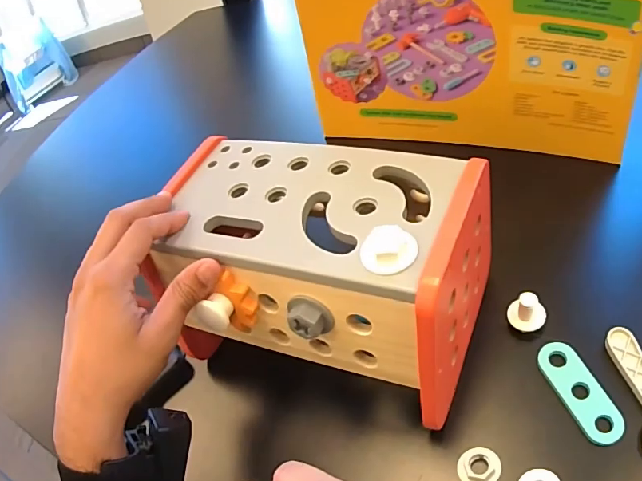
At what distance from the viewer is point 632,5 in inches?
14.71

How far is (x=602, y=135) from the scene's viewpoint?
491 millimetres

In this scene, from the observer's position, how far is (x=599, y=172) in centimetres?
52.2

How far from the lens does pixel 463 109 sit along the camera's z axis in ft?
1.810

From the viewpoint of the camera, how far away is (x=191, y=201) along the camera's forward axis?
1.248ft

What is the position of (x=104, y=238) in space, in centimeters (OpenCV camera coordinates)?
(-15.4, -0.7, 32.4)

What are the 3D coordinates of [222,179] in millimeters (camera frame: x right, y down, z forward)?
(-80, -49, 388)

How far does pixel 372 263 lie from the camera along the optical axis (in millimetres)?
283

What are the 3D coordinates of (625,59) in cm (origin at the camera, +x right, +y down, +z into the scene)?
(29.6, -20.4, 41.7)

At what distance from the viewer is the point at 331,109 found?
62.3 centimetres

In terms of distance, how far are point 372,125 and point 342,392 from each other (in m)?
0.353

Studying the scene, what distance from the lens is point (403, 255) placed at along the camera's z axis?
0.278 meters

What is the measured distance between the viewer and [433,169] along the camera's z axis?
333 millimetres
